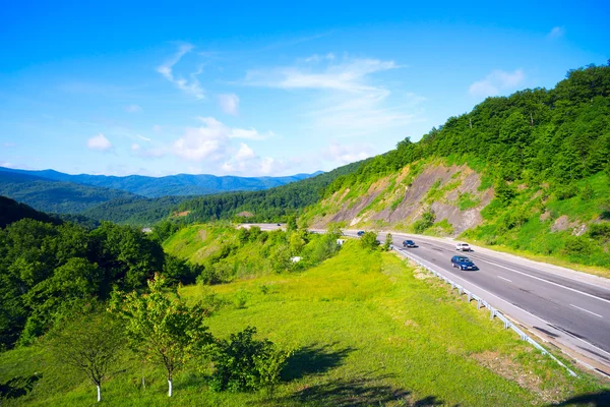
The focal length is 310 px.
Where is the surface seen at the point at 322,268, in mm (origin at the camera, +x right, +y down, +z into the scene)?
(3038, 11024, 52438)

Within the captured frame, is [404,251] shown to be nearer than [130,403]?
No

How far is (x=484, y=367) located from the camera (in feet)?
52.5

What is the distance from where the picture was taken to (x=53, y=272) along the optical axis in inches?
1719

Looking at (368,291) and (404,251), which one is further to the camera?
(404,251)

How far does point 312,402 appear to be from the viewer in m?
14.0

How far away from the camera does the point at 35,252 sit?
141ft

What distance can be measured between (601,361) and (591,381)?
2430 millimetres

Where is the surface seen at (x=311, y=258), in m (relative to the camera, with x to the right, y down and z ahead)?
(1.27, 10.69, 59.25)

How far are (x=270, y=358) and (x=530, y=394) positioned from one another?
11454 millimetres

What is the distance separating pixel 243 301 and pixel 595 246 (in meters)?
38.6

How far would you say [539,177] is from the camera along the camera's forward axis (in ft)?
168

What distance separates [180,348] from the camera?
14.5 m

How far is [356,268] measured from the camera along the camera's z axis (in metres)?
45.9

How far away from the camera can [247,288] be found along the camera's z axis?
4281cm

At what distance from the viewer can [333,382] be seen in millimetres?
16172

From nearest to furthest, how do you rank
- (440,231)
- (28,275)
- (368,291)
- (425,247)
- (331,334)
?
(331,334) → (368,291) → (28,275) → (425,247) → (440,231)

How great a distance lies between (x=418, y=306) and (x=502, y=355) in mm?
8945

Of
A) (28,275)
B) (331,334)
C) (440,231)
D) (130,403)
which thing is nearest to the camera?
(130,403)

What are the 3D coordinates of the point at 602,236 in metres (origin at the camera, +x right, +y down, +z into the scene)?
(31.44, 3.49, 32.47)

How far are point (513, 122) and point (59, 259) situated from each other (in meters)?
83.9

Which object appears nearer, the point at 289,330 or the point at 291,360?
the point at 291,360

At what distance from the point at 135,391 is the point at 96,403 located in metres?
1.84
